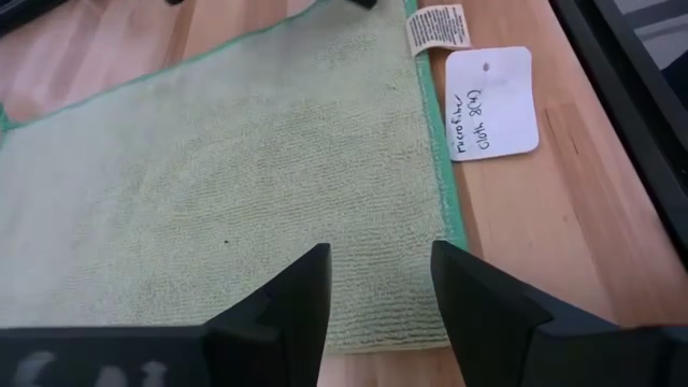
The camera is separated from the white paper tag @ (490, 122) by 6 in.
